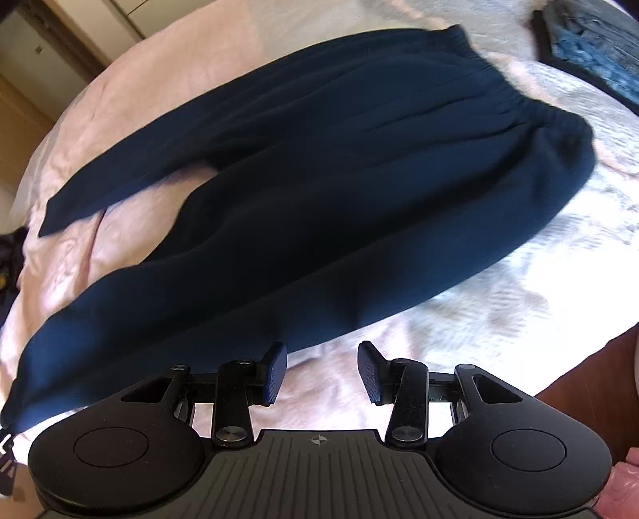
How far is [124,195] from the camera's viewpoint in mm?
331

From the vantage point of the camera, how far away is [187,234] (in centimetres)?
23.8

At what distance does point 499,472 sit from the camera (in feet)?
0.128

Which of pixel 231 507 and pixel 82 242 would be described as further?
pixel 82 242

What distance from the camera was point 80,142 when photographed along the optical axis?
521 millimetres

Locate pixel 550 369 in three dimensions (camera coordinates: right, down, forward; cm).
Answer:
(15.6, 5.9, 14.3)

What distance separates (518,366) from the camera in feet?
0.497

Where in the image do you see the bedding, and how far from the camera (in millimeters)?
(499,319), 161 millimeters

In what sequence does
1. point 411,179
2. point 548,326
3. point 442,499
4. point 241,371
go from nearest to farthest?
point 442,499
point 241,371
point 548,326
point 411,179

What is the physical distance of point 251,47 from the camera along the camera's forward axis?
38.3 centimetres

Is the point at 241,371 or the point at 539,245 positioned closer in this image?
the point at 241,371

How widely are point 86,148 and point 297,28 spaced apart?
0.537 metres

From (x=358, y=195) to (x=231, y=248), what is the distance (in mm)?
95

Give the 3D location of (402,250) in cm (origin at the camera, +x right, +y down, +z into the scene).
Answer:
(5.0, -1.7, 16.4)

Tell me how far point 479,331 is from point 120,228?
0.392 metres

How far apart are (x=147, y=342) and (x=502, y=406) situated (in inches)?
8.74

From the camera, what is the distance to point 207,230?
0.233 m

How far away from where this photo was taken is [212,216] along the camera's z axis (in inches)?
9.22
